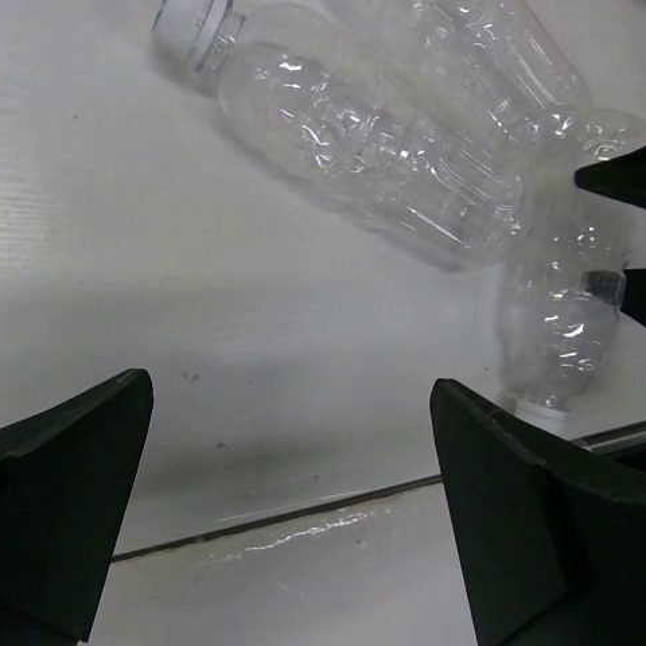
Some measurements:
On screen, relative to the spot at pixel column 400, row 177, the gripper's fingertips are lower.
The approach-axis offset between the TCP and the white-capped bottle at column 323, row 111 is 19 cm.
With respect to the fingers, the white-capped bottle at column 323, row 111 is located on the right.
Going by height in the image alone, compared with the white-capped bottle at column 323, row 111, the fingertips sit lower.
